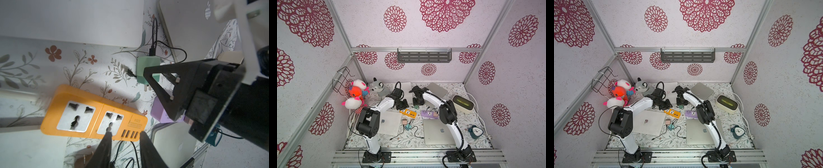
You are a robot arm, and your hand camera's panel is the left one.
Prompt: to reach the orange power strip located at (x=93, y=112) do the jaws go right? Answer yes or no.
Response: no

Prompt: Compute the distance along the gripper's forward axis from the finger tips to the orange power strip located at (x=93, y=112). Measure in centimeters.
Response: roughly 3.0 cm

